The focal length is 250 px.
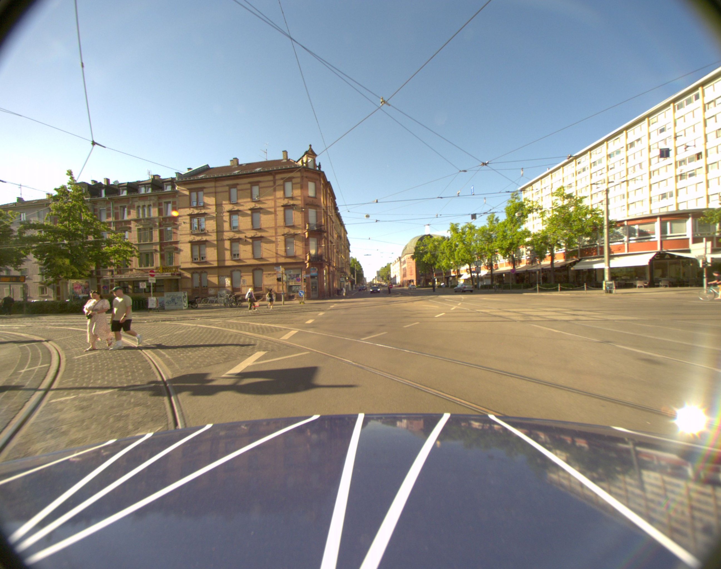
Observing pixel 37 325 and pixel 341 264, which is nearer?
pixel 37 325

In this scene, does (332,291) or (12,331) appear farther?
(332,291)

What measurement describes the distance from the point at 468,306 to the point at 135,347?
11.1 metres

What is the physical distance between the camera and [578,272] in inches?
1657

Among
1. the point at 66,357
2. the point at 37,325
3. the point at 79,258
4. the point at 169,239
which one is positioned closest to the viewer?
the point at 66,357

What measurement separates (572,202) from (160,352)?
41.3 meters

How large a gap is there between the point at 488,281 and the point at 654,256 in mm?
17292

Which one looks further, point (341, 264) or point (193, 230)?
point (341, 264)

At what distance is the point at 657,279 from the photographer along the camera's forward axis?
28.2 meters

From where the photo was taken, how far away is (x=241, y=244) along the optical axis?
33.2 metres

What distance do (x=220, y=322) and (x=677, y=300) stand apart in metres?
21.0

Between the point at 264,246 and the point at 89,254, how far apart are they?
18.4 m

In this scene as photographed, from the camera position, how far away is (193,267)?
34072 mm

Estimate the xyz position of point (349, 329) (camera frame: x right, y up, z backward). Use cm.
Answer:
(-47, -158, -946)

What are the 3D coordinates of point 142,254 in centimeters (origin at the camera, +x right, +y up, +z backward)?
(-3127, 463, -3605)

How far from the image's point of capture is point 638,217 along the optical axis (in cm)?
2794

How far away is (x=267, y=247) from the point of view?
32.6m

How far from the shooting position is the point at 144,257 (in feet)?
117

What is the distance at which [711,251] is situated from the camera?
25445 millimetres

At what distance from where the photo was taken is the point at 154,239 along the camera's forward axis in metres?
35.1

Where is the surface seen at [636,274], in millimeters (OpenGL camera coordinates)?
(32385, 1500, -29896)

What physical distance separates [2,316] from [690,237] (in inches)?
2465

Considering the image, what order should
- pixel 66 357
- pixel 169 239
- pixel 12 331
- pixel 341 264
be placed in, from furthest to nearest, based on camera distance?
1. pixel 341 264
2. pixel 169 239
3. pixel 12 331
4. pixel 66 357
